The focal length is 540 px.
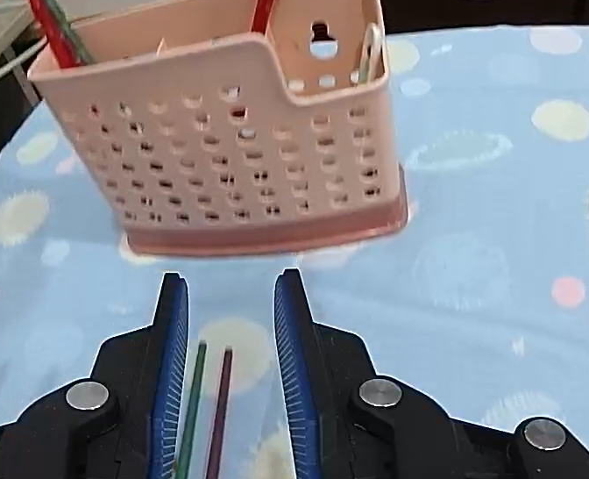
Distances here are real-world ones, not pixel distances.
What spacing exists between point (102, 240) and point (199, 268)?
0.09m

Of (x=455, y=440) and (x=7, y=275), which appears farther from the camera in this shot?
(x=7, y=275)

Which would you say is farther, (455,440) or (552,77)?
(552,77)

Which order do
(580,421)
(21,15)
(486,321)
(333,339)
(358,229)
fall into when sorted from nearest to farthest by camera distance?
1. (333,339)
2. (580,421)
3. (486,321)
4. (358,229)
5. (21,15)

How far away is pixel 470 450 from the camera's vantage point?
0.257ft

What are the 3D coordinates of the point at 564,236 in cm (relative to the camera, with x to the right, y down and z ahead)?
(15.8, 0.3, 29.1)

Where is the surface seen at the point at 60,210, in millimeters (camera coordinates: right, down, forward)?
(-186, -20, 405)

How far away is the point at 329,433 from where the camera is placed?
78 mm

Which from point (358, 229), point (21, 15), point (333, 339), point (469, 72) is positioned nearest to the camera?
point (333, 339)

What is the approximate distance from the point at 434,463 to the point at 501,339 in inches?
8.39

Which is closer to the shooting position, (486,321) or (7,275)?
(486,321)

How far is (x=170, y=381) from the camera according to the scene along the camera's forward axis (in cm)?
8.8

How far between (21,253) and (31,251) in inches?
0.40

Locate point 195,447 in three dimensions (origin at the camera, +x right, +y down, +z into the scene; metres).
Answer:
(-0.047, 0.108, 0.262)

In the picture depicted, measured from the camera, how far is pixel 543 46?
40.9 centimetres

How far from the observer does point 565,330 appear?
0.837 feet

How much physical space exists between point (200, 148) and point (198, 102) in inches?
1.17

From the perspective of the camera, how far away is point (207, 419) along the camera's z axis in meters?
0.27

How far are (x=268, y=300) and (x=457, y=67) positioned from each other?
0.25 m

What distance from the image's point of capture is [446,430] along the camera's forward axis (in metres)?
0.07

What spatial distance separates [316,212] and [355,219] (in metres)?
0.02

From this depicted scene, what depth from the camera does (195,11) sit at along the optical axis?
0.28 m

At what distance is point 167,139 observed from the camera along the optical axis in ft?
0.90
